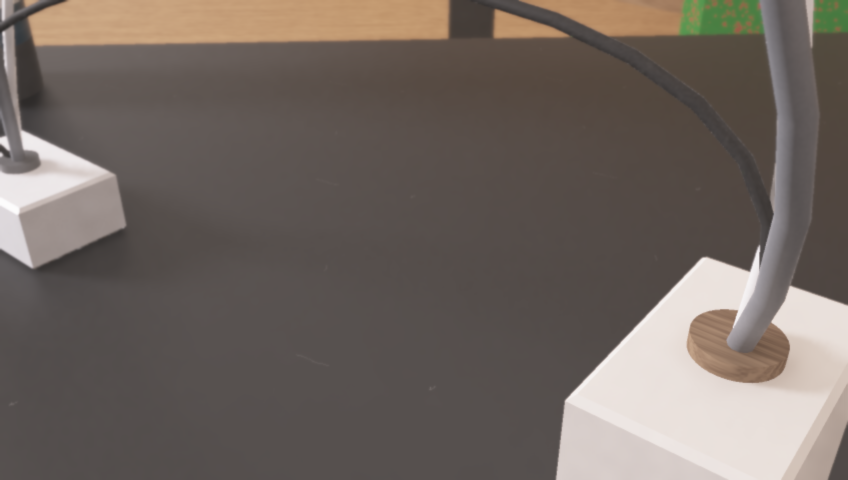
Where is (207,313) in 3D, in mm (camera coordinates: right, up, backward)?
(-103, -35, -405)

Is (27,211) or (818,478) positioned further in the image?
(27,211)

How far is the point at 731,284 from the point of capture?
0.253 metres

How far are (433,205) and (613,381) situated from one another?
0.292 meters

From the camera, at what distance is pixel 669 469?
199mm

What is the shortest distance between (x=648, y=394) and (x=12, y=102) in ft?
1.183

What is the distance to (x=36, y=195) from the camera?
17.00 inches

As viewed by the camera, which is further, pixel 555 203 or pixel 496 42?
pixel 496 42

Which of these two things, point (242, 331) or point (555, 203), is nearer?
point (242, 331)

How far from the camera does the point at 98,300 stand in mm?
414

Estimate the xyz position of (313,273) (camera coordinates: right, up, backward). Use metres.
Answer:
(-0.057, -0.017, -0.435)

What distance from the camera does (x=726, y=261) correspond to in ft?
1.462

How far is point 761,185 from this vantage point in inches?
7.98

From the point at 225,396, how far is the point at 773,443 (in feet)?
0.749

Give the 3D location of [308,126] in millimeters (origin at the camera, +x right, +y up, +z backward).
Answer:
(-81, 80, -598)

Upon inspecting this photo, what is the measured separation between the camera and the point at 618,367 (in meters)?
0.219

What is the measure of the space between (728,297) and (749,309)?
48mm

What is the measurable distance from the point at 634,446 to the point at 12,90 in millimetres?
368

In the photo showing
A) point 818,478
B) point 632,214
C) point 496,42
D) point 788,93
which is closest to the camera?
point 788,93

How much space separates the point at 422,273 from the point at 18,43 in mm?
390

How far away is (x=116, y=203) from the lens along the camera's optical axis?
18.22 inches

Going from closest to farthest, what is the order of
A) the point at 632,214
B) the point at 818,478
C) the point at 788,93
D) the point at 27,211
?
the point at 788,93 < the point at 818,478 < the point at 27,211 < the point at 632,214

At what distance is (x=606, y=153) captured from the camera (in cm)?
56.0
